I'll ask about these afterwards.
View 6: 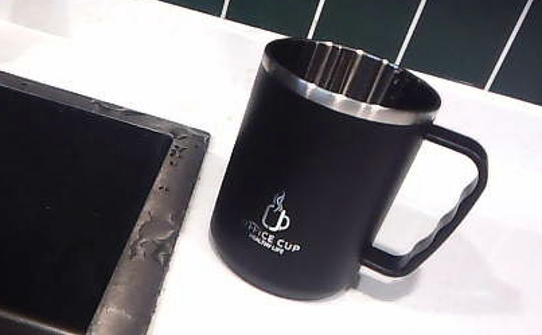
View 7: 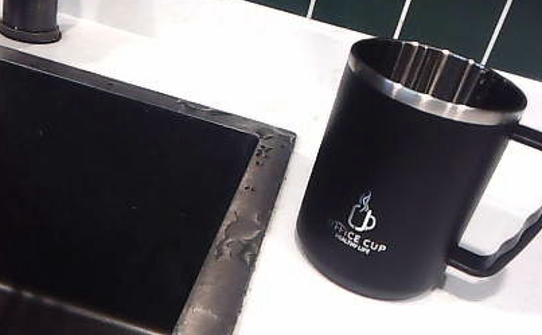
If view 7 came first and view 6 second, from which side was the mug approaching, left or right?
right
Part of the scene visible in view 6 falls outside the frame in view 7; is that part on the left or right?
right
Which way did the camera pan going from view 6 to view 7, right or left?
left
